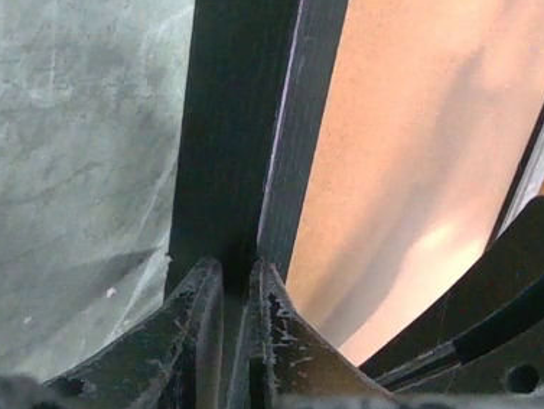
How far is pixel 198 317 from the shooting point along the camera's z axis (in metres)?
0.105

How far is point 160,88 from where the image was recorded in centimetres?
13.1

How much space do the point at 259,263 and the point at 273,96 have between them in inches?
1.44

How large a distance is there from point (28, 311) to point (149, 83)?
5.3 centimetres

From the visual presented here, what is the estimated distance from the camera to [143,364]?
0.276 ft

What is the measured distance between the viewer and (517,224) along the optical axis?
204mm

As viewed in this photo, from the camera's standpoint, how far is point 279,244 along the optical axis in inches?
6.05

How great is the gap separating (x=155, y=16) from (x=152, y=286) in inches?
2.79

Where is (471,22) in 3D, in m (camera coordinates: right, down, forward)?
(0.082, -0.075, 0.257)

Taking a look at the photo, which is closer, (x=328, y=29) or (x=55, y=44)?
(x=55, y=44)

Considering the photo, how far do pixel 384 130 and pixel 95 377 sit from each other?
0.172m

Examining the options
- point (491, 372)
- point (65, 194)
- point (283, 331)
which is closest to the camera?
point (283, 331)

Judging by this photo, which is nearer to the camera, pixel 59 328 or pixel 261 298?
pixel 261 298

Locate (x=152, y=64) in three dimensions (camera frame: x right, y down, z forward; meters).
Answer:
(-0.024, -0.028, 0.126)

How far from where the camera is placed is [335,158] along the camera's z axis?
206mm

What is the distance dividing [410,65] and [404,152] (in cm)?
4.3

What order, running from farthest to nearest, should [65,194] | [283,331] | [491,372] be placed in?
[491,372] > [65,194] > [283,331]

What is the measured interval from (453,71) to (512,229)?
9.0cm

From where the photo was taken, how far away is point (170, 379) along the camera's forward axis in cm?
7.8

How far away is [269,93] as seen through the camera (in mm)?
129

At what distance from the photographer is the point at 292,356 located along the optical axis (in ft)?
0.289

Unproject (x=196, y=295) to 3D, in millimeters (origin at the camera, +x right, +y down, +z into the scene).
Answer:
(-14, 17, 115)

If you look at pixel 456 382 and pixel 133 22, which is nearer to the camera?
pixel 133 22
